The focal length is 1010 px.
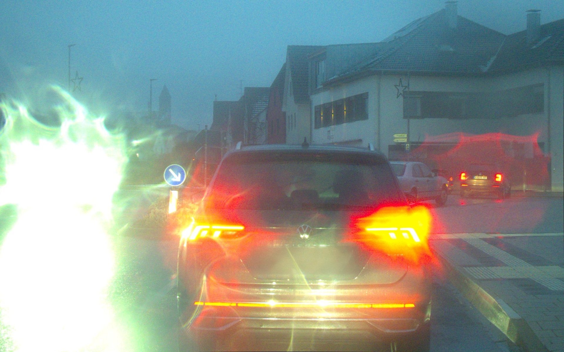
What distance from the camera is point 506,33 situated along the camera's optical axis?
230ft

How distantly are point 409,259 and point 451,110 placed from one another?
5820 centimetres

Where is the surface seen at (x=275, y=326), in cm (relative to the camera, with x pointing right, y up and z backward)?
(-3, -98, -640)

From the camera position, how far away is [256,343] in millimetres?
6407

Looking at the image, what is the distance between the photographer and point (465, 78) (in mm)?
64105

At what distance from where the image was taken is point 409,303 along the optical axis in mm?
6484

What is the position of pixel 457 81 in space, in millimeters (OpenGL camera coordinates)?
(11290, 5751, -64050)

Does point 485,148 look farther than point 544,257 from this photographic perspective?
Yes

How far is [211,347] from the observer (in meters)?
6.41

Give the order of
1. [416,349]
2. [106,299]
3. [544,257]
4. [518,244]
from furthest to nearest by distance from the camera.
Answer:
[518,244]
[544,257]
[106,299]
[416,349]

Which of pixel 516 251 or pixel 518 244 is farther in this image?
pixel 518 244

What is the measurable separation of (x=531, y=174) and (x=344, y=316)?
52.5 metres

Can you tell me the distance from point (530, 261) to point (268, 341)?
7.69 meters

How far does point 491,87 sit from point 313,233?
59850 millimetres

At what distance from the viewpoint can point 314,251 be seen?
21.4 feet

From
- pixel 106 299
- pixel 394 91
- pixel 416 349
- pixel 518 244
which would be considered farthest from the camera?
pixel 394 91

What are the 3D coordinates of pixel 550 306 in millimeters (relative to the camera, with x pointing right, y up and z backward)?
(2553, -1262, -9499)

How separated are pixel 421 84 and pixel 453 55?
12.4ft

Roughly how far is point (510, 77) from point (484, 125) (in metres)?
3.53

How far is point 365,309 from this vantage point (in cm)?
642

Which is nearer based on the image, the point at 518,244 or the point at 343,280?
the point at 343,280

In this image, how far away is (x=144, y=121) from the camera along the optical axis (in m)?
19.4

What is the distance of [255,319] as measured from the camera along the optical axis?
21.1 ft
